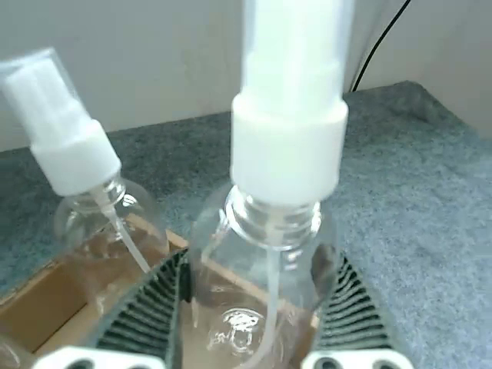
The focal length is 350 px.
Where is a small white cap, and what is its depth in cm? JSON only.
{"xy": [74, 153], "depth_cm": 11.1}
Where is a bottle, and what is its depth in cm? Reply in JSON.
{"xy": [110, 228], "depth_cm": 13.2}
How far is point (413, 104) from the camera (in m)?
0.393
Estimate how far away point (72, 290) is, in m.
0.187
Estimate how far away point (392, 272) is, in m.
0.230
